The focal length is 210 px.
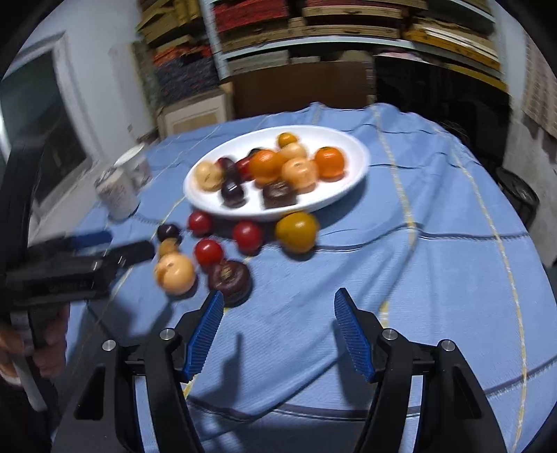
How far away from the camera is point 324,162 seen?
24.6 cm

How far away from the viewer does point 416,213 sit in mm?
174

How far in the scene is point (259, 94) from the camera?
109.3 centimetres

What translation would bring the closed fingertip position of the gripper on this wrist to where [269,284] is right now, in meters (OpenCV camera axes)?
(-0.011, 0.005, 0.055)

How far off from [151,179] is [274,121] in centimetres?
34.2

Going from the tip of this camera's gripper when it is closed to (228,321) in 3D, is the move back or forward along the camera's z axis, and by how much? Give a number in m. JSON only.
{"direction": "forward", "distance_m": 0.036}

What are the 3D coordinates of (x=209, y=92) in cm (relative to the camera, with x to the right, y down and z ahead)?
(-46.0, -94.8, 111.4)

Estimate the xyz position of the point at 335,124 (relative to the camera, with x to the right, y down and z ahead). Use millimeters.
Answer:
(125, -258, 430)

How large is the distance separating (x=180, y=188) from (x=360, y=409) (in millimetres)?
385

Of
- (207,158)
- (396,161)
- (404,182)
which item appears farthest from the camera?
(207,158)

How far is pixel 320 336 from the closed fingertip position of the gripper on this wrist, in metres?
0.05

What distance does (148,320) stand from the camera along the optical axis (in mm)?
173

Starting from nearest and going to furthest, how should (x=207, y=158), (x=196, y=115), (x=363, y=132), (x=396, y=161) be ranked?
(x=396, y=161) < (x=207, y=158) < (x=363, y=132) < (x=196, y=115)

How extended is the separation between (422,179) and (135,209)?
1.498ft

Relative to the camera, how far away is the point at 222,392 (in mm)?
123

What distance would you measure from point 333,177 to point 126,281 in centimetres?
29.2

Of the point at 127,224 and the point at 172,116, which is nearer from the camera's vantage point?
the point at 127,224

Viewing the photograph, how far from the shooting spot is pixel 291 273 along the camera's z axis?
189 millimetres

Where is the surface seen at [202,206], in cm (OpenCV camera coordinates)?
(-8.3, -3.3, 21.8)

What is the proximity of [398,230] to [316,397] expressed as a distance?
0.486 ft

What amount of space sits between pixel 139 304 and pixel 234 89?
1.36m

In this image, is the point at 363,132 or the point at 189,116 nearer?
the point at 363,132

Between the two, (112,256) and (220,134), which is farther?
(220,134)

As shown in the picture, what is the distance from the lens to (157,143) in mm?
1367

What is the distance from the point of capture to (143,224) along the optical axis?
287mm

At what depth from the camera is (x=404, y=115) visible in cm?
44.4

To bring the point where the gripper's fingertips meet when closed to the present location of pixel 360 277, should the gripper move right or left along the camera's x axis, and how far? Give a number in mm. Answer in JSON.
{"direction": "right", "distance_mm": 62}
